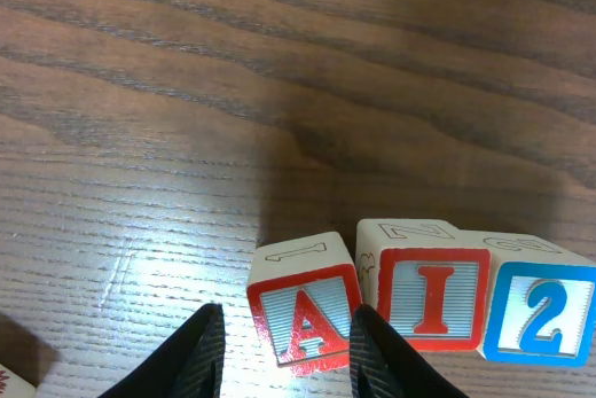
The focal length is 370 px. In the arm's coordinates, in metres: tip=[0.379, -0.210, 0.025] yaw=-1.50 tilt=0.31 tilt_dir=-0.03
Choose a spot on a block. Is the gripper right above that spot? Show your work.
Block: pixel (305, 299)
Going straight down, the gripper lands at: (279, 321)
Error right in the picture ≈ 0.006 m
Error up in the picture ≈ 0.006 m
Picture right, in the arm's axes = (cos(yaw), sin(yaw)) = (cos(-1.50), sin(-1.50)) = (0.071, -0.997)
Picture up, in the arm's axes = (-sin(yaw), cos(yaw)) = (0.997, 0.071)
Move = error right × picture right + error up × picture up = 0.006 × (0.071, -0.997) + 0.006 × (0.997, 0.071) = (0.006, -0.006) m
Target = tip + move = (0.379, -0.210) + (0.006, -0.006) = (0.385, -0.216) m
Distance to move = √(0.006² + (-0.006)²) = 0.008 m
Lined up (within 0.02 m)? 0.008 < 0.02, so yes
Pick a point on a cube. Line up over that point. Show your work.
Cube: pixel (547, 287)
Going straight down, the gripper lands at: (279, 321)
Error right in the picture ≈ 0.070 m
Error up in the picture ≈ 0.009 m
Picture right, in the arm's axes = (cos(yaw), sin(yaw)) = (cos(-1.50), sin(-1.50)) = (0.071, -0.997)
Picture up, in the arm's axes = (-sin(yaw), cos(yaw)) = (0.997, 0.071)
Move = error right × picture right + error up × picture up = 0.070 × (0.071, -0.997) + 0.009 × (0.997, 0.071) = (0.014, -0.069) m
Target = tip + move = (0.379, -0.210) + (0.014, -0.069) = (0.393, -0.279) m
Distance to move = √(0.014² + (-0.069)²) = 0.070 m
Lined up before moving (within 0.02 m)? 0.070 ≥ 0.02, so no
